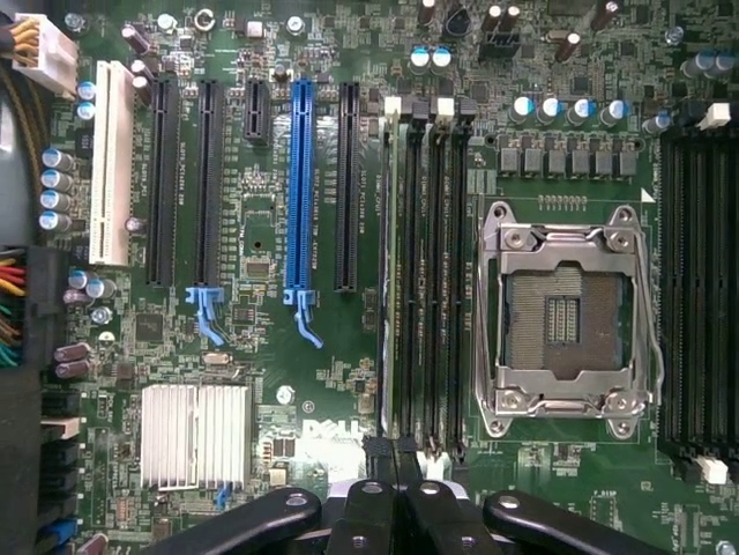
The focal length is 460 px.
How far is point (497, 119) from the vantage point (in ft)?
0.673

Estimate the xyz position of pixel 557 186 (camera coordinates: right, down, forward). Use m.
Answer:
(0.085, -0.043, 0.204)

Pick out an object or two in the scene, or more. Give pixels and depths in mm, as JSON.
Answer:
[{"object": "thin ram", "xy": [386, 265], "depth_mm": 202}, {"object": "glossy green motherboard", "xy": [345, 382], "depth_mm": 202}]

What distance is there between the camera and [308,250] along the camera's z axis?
0.200 m

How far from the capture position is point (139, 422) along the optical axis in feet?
0.663

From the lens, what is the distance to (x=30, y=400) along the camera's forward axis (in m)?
0.173

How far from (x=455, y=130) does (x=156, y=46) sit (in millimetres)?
141

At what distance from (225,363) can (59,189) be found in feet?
0.351

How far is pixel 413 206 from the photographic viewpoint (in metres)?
0.203

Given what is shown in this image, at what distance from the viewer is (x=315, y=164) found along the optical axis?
0.205 m

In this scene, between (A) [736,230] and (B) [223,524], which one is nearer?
(B) [223,524]

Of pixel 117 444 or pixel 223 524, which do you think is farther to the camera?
pixel 117 444

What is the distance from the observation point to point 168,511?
0.201 meters

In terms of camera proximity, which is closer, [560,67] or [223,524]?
[223,524]

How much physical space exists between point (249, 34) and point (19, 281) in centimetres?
14.3

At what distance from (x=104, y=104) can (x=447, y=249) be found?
0.160 m

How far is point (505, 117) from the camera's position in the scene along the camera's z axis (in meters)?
0.205

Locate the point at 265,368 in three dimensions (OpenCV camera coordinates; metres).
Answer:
(-0.046, 0.038, 0.202)
